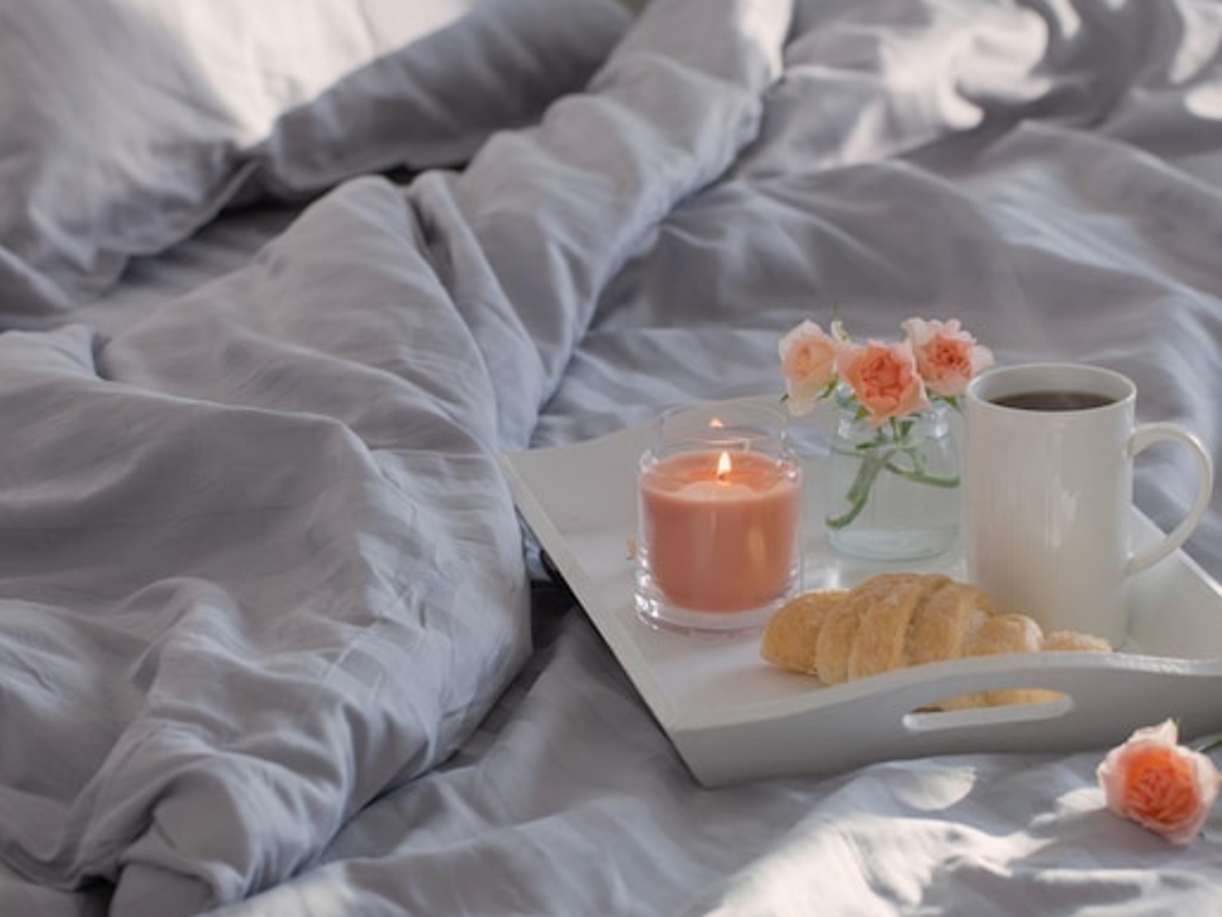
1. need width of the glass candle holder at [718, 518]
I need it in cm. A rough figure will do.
about 7 cm
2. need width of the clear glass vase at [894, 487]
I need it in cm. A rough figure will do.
about 6 cm
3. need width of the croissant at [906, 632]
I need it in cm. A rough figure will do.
about 5 cm
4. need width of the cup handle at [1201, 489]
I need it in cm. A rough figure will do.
about 4 cm
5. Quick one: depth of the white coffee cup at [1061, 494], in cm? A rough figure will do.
about 130 cm
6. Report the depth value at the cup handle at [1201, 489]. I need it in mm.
about 1323 mm
